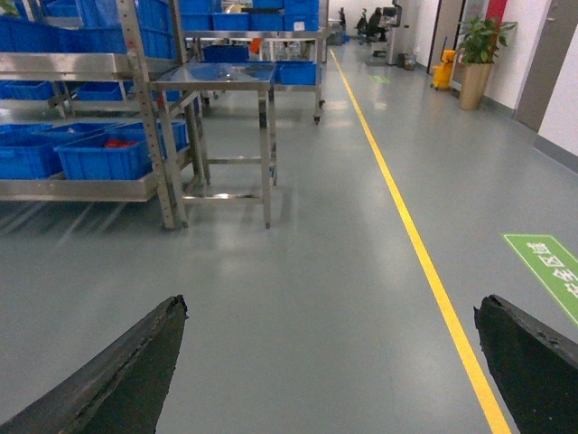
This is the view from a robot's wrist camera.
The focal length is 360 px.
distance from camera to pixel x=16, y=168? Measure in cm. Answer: 173.5 centimeters
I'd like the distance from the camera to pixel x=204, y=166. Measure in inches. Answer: 96.4 inches
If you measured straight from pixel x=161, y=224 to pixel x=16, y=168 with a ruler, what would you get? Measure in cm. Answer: 71.4 centimeters
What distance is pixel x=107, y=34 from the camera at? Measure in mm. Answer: 1805 millimeters
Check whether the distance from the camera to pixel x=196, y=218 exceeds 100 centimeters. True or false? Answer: true
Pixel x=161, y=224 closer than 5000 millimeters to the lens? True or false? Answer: true
